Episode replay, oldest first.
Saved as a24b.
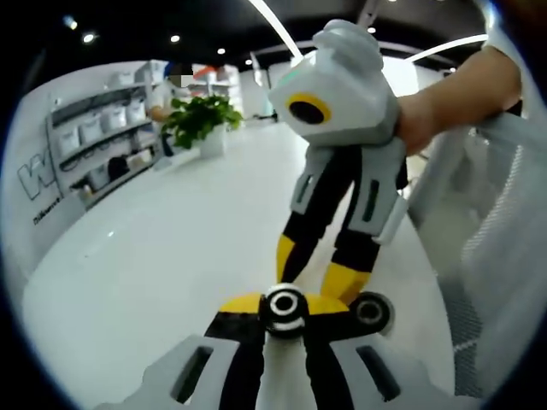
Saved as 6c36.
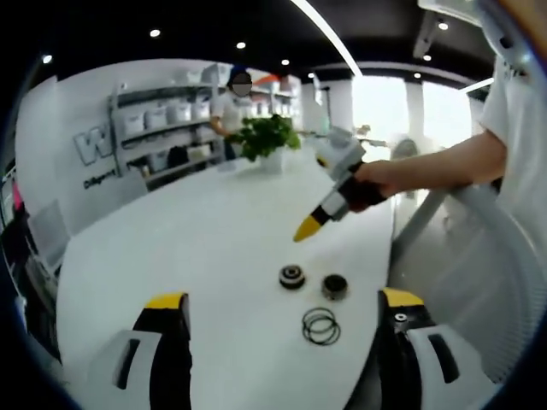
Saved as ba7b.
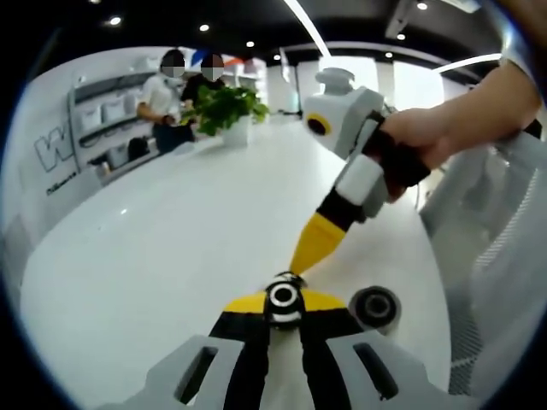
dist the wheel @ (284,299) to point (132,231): 289 millimetres
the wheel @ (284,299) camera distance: 122 millimetres
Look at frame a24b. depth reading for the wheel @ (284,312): 112 millimetres
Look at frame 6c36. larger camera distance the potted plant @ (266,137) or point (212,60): Point (212,60)
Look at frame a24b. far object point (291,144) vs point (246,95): Point (246,95)
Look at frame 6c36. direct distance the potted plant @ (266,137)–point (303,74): 4892 millimetres
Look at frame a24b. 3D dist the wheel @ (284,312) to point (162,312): 127 millimetres
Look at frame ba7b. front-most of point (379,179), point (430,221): Point (379,179)
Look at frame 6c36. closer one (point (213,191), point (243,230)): Point (243,230)
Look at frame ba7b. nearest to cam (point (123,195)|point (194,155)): Point (123,195)
